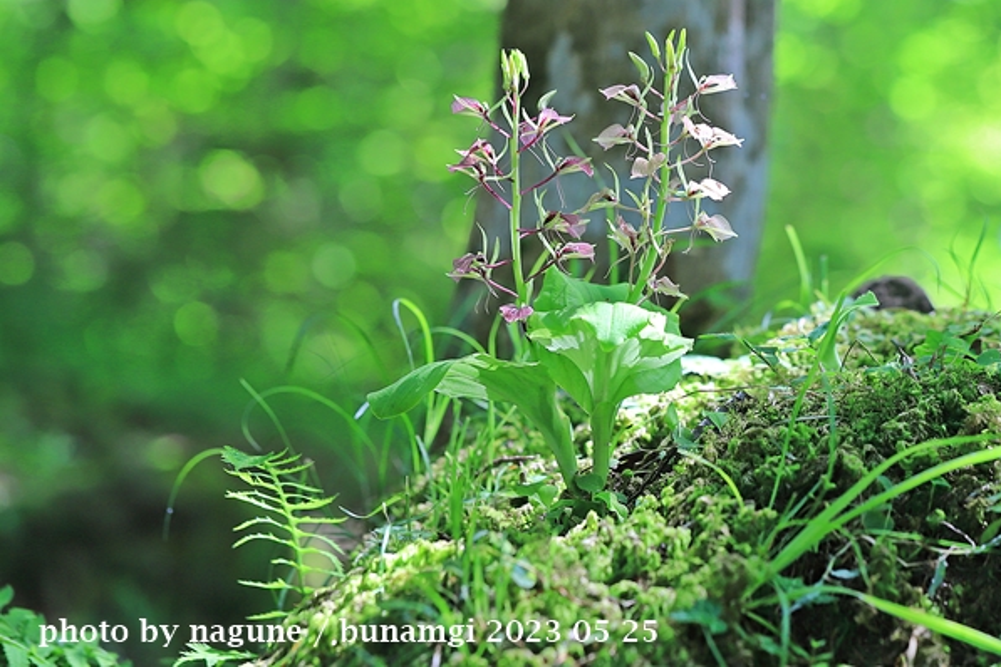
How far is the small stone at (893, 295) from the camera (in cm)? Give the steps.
Edges: (852, 295), (932, 303)
Physical size ≈ 4.1 cm
Apparent size = √((932 - 852)² + (303 - 295)²) = 80 px
Focal length ≈ 7000 px
Distance = focal length × physical size / apparent size = 7000 × 4.1 / 80 = 358.7 cm
